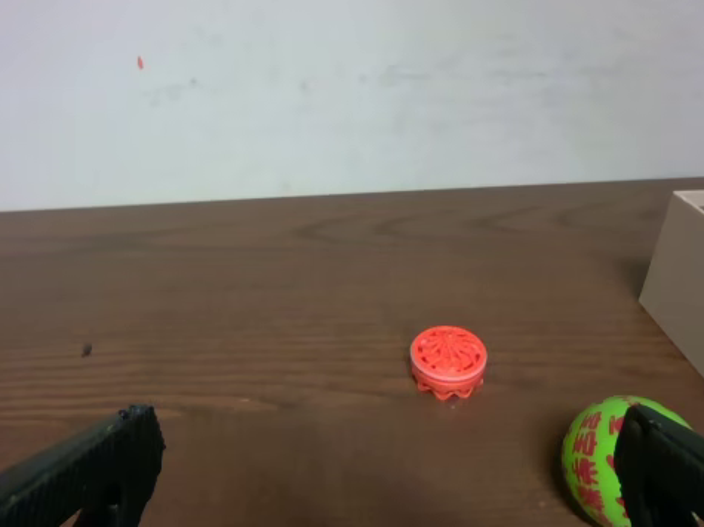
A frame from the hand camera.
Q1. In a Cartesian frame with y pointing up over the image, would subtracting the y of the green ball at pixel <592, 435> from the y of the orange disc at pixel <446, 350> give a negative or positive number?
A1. positive

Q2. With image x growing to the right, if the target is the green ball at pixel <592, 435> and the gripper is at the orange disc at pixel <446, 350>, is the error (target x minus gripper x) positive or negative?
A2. positive

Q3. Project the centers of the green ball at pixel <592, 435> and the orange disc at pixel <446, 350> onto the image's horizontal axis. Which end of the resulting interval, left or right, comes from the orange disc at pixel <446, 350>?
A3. left

